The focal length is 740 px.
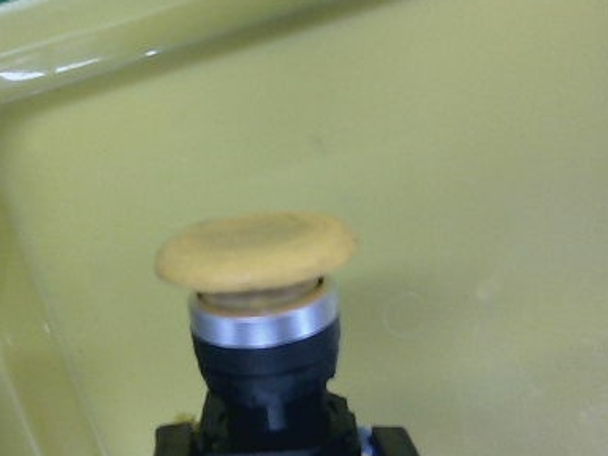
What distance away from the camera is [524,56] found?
242 mm

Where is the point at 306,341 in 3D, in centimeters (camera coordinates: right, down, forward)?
(0.0, 2.1, 14.1)

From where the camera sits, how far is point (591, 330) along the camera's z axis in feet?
0.889

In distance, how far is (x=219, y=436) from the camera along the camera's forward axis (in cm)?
14.9

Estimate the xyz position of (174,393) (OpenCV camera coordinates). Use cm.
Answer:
(-4.4, 5.7, 25.1)

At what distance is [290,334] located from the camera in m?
0.140

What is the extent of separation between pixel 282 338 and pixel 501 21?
146mm

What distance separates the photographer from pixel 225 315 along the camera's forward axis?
0.140 m

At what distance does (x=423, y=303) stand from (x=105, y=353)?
10.9 centimetres

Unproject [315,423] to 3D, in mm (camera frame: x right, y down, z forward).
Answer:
(2, 38, 147)

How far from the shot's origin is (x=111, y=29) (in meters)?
0.194

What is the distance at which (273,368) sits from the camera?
0.140 m

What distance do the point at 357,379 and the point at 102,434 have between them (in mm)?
90

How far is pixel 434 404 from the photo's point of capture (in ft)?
0.880

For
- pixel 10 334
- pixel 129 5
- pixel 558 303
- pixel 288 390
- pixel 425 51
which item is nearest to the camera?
pixel 288 390

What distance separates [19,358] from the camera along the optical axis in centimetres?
21.8

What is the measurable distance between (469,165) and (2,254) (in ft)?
0.498

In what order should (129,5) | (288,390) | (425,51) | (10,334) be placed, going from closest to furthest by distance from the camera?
1. (288,390)
2. (129,5)
3. (10,334)
4. (425,51)

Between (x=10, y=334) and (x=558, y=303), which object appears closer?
(x=10, y=334)

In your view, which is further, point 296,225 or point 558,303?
point 558,303

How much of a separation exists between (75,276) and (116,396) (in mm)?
45

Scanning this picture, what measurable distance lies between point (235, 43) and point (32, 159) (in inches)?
2.86
